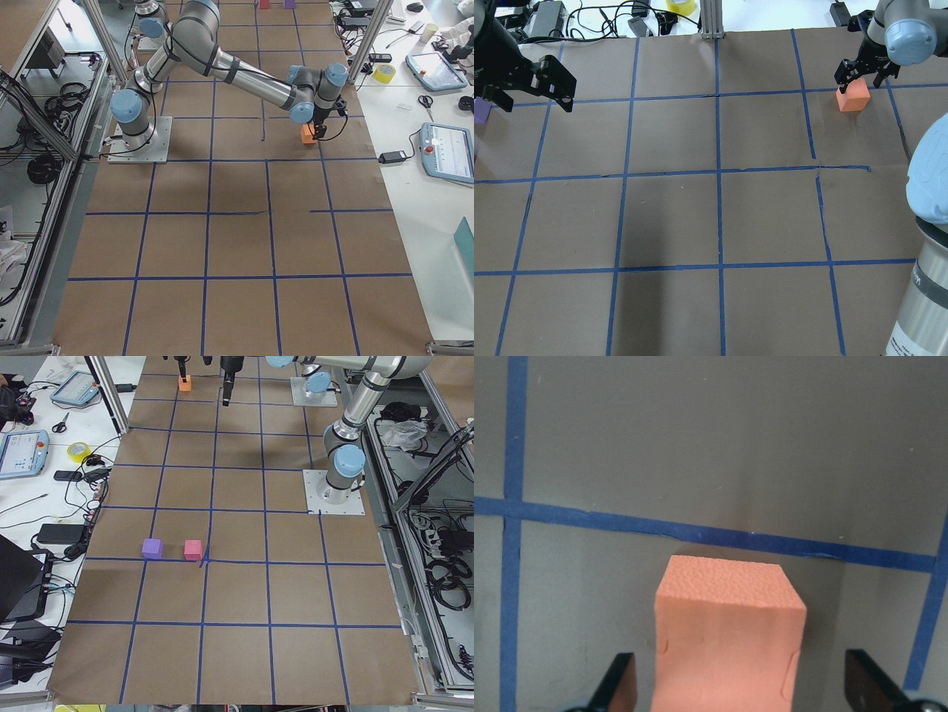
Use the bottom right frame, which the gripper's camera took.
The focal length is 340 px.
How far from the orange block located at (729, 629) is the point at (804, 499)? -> 8.5 cm or so.
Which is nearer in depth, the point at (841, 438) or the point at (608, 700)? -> That's the point at (608, 700).
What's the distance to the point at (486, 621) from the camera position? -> Maybe 19.5 cm.
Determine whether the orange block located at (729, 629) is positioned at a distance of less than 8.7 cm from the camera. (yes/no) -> No
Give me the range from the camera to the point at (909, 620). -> Its depth is about 19.4 cm.
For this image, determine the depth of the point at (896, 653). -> Close to 19.8 cm.
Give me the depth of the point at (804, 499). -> I'd say 18.1 cm.
